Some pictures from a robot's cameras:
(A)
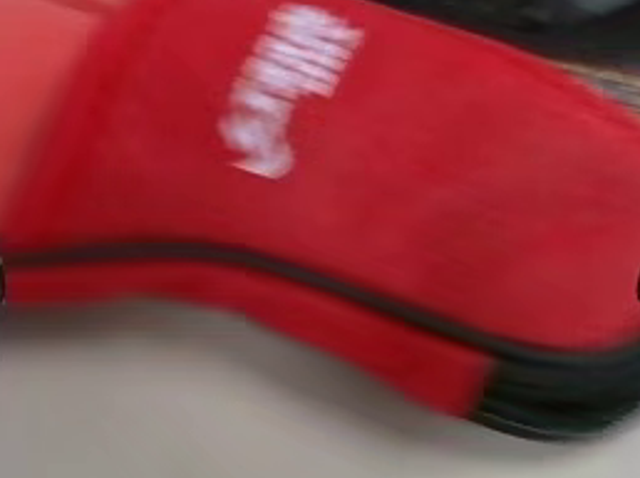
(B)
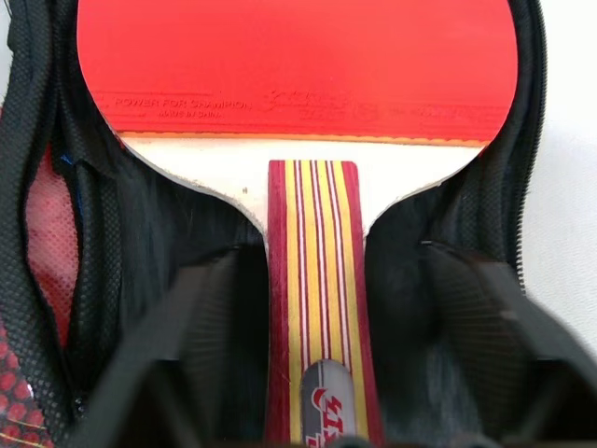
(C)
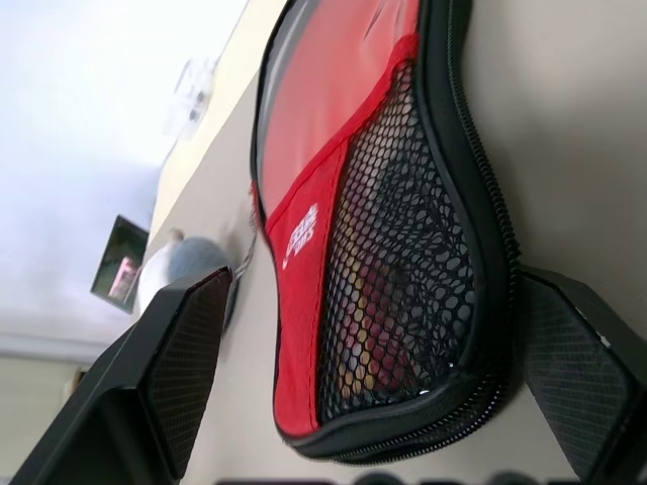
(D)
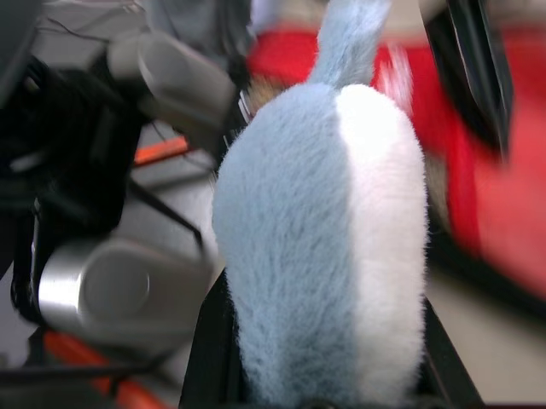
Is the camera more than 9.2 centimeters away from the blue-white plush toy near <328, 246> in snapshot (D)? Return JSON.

{"estimate": false}

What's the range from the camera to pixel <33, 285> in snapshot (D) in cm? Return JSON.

{"estimate_cm": 24.2}

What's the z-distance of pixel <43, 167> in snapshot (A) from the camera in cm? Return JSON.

{"estimate_cm": 18.2}

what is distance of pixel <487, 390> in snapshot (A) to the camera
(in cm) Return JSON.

{"estimate_cm": 16.5}

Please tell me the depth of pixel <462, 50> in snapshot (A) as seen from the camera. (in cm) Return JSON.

{"estimate_cm": 19.0}

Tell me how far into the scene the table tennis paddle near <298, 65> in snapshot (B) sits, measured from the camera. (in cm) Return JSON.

{"estimate_cm": 11.9}

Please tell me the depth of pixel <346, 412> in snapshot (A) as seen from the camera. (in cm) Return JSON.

{"estimate_cm": 17.6}

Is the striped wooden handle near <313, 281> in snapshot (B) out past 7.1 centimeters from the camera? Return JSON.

{"estimate": true}

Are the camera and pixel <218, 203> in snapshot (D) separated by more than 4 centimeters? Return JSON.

{"estimate": true}

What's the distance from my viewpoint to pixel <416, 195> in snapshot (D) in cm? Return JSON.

{"estimate_cm": 6.0}

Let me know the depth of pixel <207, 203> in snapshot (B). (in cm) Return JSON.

{"estimate_cm": 11.5}

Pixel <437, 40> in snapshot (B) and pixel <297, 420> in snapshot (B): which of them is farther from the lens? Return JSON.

{"estimate": "pixel <437, 40> in snapshot (B)"}

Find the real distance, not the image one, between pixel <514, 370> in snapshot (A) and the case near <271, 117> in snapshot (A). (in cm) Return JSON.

{"estimate_cm": 6.4}

